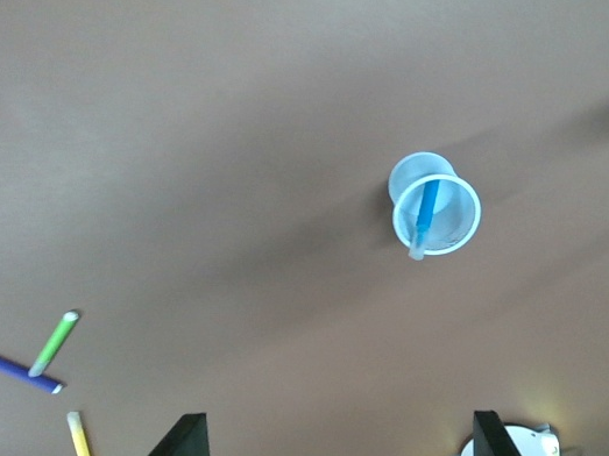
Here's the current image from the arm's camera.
I'm aiming for the blue marker at (418, 227): left or right from here? Answer: right
Tool tip moves 22 inches along its heading. Still short of the blue marker at (418, 227) afterwards? Yes or no? Answer: no
Gripper-frame vertical error to the blue marker at (418, 227)? Answer: up 2.1 inches
